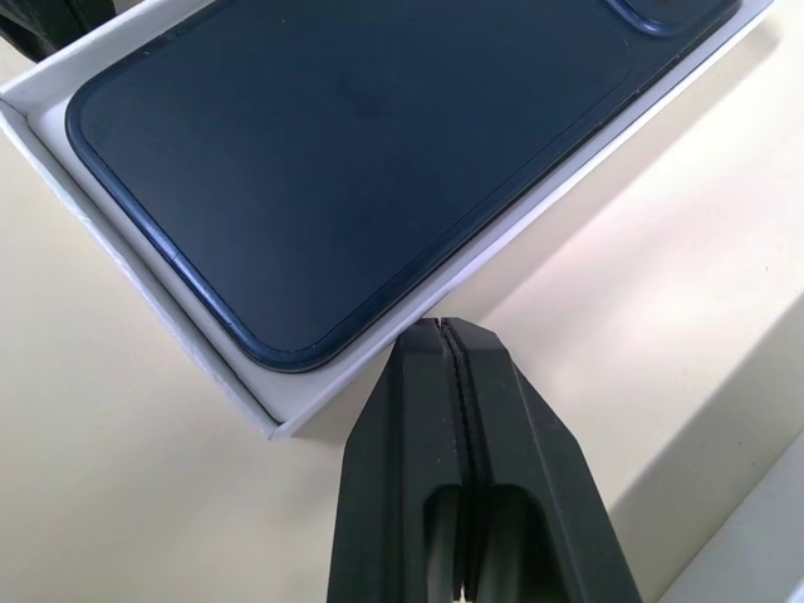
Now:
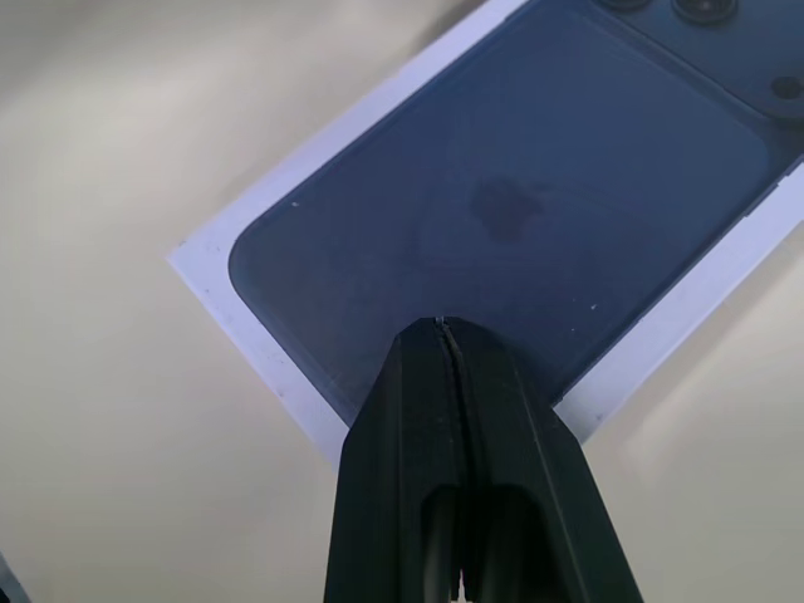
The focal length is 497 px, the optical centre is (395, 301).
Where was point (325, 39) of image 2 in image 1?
out of view
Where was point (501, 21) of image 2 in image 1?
out of view
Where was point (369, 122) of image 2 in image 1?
out of view
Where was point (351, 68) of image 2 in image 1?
out of view
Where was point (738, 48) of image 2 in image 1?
out of view
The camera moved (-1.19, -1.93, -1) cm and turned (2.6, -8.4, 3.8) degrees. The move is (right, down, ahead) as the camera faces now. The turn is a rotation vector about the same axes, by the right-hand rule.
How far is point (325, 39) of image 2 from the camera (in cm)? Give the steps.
In image 1: out of view, so can't triangulate
Depth ≈ 15.7 cm
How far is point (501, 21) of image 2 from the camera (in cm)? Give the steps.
In image 1: out of view, so can't triangulate
Depth ≈ 12.0 cm
